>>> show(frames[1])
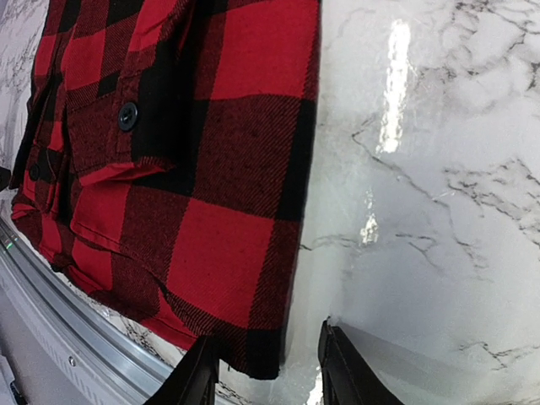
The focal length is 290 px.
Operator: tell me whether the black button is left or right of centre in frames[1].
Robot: Left
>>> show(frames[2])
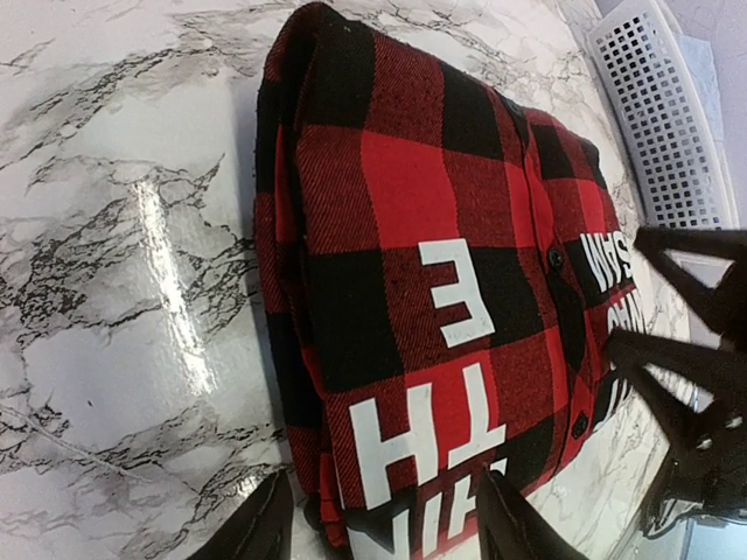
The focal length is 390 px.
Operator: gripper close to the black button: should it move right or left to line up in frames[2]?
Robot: Right
